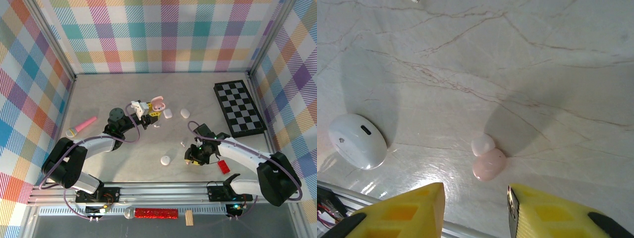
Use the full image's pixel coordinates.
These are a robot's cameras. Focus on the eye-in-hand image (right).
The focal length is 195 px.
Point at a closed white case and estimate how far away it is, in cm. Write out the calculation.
Location: (357, 140)
Edge pixels: (335, 118), (381, 164)
Span in the image = √((381 - 335)² + (164 - 118)²) = 65 px
True span ≈ 4.8 cm
Depth = focal length × true span / span in the image = 195 × 4.8 / 65 = 14.4 cm
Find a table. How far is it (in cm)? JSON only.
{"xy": [555, 60], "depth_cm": 7.2}
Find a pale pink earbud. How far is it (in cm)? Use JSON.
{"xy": [488, 161], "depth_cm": 10.5}
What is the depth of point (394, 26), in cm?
9.5
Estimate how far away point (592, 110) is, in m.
0.08
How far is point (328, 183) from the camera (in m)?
0.30
